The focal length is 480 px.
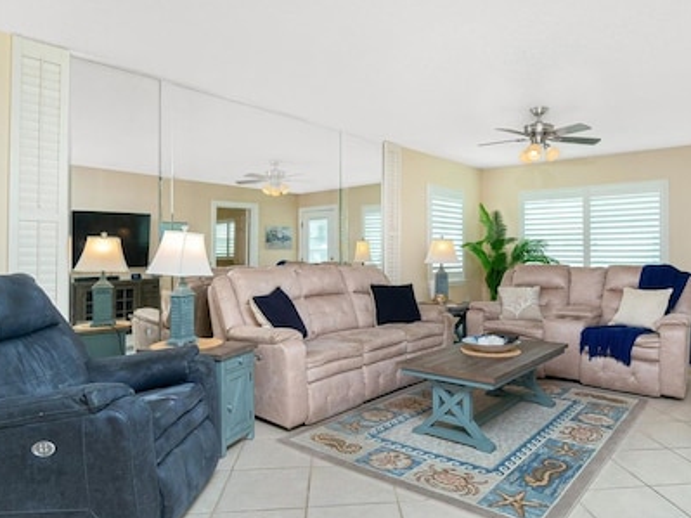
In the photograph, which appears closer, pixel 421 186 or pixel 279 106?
pixel 279 106

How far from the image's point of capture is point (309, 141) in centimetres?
474

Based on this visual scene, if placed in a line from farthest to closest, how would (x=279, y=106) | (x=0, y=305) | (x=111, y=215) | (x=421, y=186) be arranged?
(x=421, y=186) > (x=279, y=106) > (x=111, y=215) > (x=0, y=305)

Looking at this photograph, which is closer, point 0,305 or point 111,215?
point 0,305

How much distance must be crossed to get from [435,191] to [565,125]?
6.34ft

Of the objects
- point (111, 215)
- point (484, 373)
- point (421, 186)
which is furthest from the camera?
point (421, 186)

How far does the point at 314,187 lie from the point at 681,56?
3.13 m

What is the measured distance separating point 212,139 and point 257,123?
44 cm

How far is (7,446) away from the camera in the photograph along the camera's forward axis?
177 cm

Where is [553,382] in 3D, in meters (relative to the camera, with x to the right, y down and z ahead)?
(1.85, 1.09, 4.04)

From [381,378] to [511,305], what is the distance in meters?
1.75

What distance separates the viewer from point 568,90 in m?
3.60

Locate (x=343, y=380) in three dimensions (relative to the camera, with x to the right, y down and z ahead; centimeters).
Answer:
(1, 87, 344)

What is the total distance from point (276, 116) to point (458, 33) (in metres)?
2.08

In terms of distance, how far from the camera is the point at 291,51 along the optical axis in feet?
10.2

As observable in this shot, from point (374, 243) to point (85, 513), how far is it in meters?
3.87

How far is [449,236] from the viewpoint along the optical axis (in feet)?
20.7

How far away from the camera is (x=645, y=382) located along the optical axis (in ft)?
11.7

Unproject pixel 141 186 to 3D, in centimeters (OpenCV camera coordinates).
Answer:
(-140, -50, 358)

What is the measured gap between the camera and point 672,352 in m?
3.46

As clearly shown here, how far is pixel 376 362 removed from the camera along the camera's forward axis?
3.71 meters

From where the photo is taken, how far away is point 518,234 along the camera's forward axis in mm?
6549
